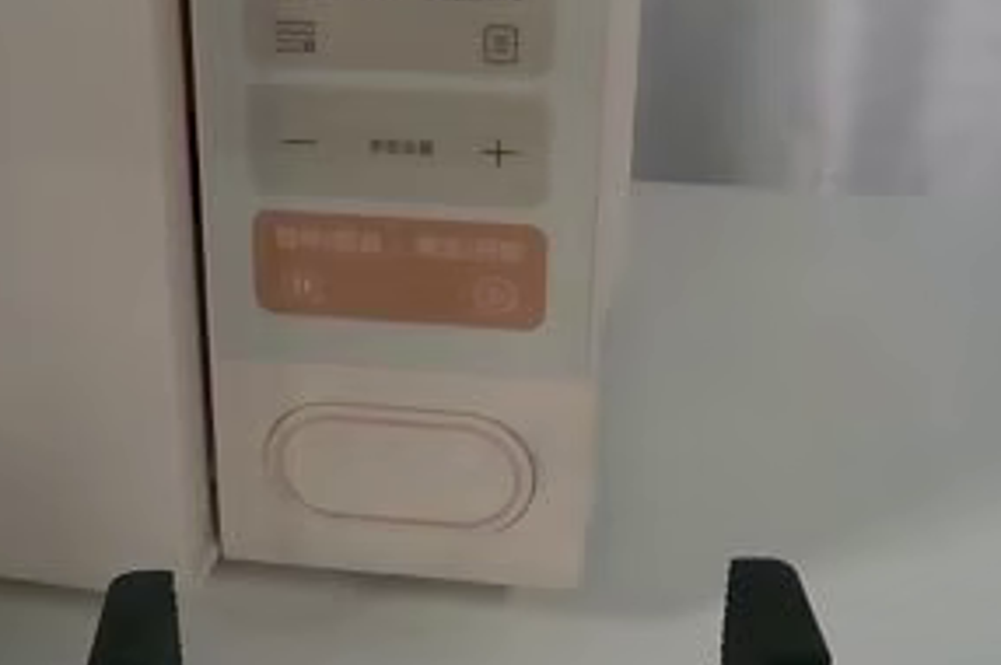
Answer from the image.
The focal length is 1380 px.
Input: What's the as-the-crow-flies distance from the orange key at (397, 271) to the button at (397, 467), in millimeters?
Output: 46 mm.
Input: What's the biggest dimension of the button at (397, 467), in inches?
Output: 2.3 in.
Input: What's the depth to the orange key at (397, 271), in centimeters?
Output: 27.5 cm.
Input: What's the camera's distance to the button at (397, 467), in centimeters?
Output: 29.1 cm.
